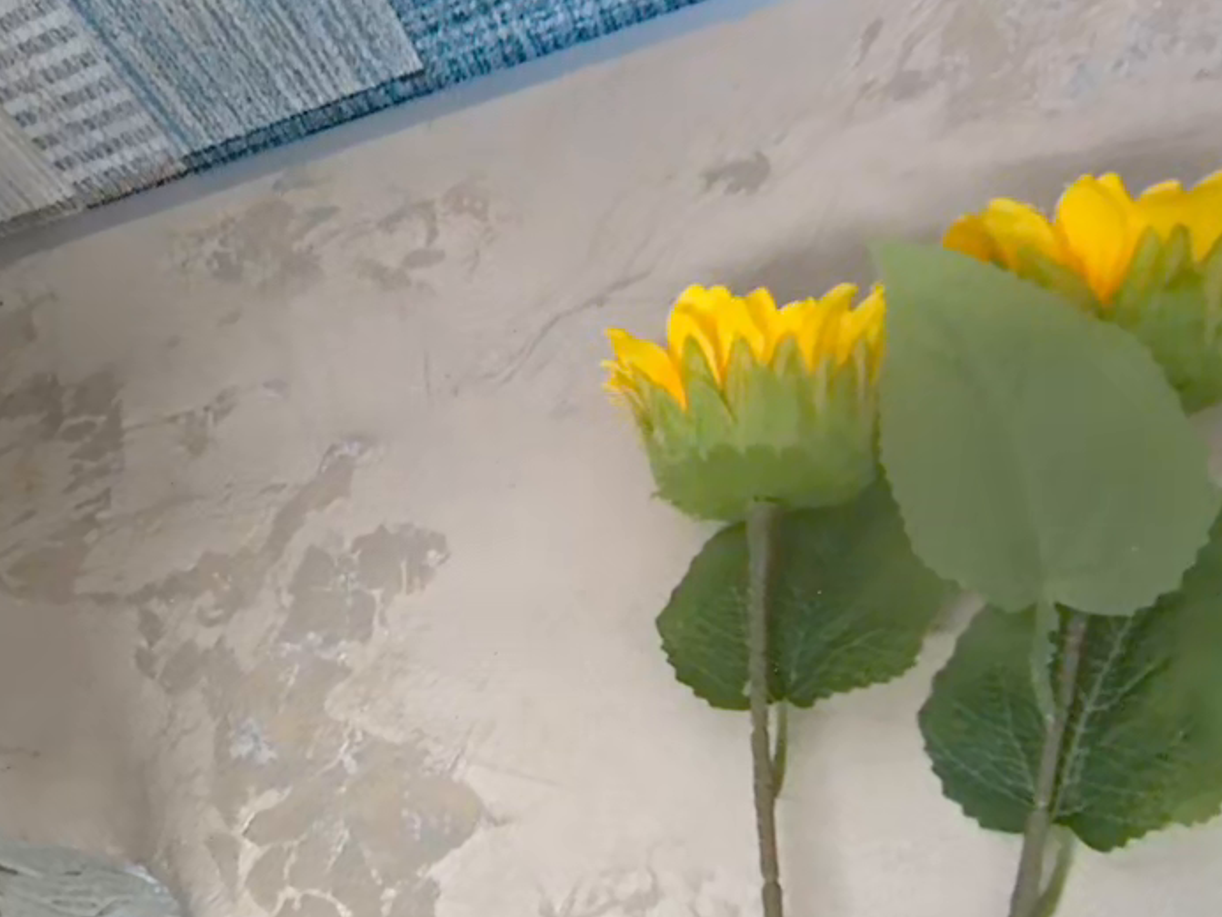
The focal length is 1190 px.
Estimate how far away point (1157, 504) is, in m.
0.25
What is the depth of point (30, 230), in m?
0.59
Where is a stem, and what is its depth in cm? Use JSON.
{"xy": [1037, 889], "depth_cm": 27.0}
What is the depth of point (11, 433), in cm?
52.7
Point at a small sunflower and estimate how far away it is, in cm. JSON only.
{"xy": [754, 396], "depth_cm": 29.4}
